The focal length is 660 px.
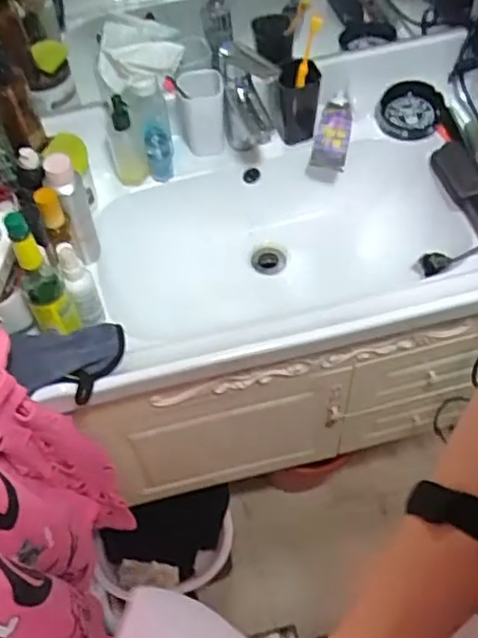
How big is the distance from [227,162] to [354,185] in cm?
22.7

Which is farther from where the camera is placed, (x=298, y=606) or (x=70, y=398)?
(x=298, y=606)

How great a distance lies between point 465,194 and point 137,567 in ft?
2.90

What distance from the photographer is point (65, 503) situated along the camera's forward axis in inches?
38.06

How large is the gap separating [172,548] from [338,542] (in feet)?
1.36

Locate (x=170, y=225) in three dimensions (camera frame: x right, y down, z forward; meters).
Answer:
(-0.117, -0.160, 1.115)

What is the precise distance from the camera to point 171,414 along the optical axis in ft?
3.14

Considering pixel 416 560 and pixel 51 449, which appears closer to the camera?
pixel 416 560

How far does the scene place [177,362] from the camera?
0.82 m

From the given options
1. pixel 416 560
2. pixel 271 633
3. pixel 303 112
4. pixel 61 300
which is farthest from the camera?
pixel 271 633

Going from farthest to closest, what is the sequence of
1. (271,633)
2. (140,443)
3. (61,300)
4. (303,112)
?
(271,633), (303,112), (140,443), (61,300)

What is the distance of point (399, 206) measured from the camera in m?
1.18

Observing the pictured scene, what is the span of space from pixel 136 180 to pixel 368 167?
396 millimetres

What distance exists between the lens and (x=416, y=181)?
1.16 meters

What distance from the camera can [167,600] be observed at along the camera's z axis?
33.7 cm

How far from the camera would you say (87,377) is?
79.7 centimetres

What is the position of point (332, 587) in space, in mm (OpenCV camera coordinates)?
(207, 594, 1464)

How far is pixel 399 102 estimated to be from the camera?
113.2 cm

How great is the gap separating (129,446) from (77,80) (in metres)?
0.63

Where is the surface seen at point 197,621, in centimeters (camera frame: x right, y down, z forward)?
(-2.1, 15.1, 32.8)

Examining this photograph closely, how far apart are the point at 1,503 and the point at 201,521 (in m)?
0.70

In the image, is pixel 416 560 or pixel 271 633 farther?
pixel 271 633

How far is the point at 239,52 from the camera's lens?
99.4cm
